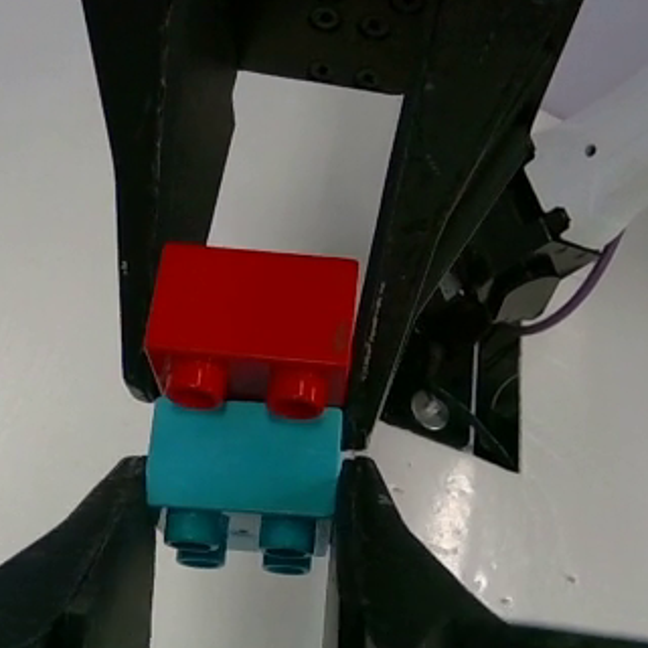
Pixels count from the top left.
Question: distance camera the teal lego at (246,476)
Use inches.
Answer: Its depth is about 4.9 in.

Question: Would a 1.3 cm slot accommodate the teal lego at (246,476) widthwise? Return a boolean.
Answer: False

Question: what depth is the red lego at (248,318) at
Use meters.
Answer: Around 0.120 m.

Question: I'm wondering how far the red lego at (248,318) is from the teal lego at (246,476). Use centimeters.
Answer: Around 2.4 cm.

